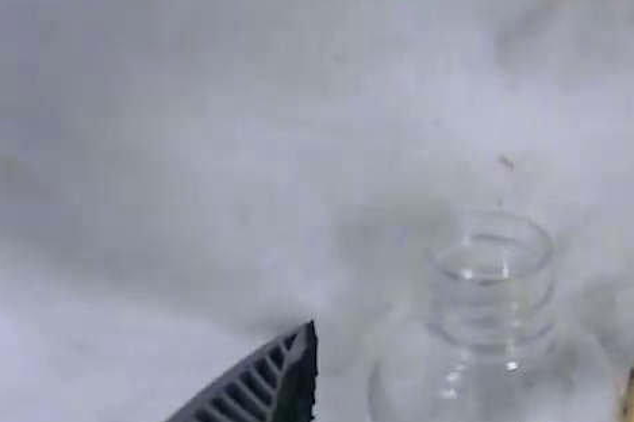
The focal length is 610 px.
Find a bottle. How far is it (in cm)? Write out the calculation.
Location: (494, 396)
Opposite edges: (368, 391), (617, 391)
Span in pixels = 617 - 368 = 249 px
Actual span ≈ 5.1 cm
Distance = focal length · actual span / span in pixels = 610 · 5.1 / 249 = 12.5 cm
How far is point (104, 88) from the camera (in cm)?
10.5
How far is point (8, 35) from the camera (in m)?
0.101
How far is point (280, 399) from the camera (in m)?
0.107
